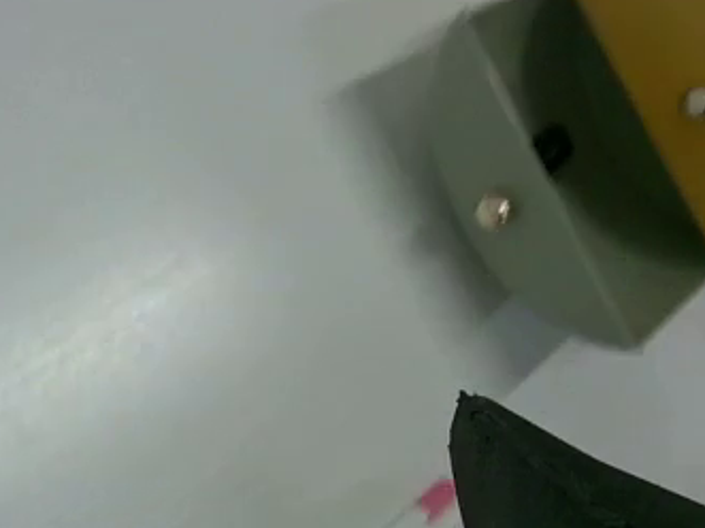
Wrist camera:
How far is the spot at pixel (x=569, y=5) from me, looking through this camera? In centimeters, please.
Estimated at 56.1 centimeters.

If I'm looking through this camera, how far away is the spot at pixel (x=516, y=348)? In centimeters, please.
That's 57.0 centimeters.

between the spot at pixel (x=15, y=211) and the spot at pixel (x=599, y=256) which is further from camera
The spot at pixel (x=599, y=256), by depth.

From the camera, how far is the spot at pixel (x=546, y=1)? In centimeters, please.
Approximately 55.0 centimeters.

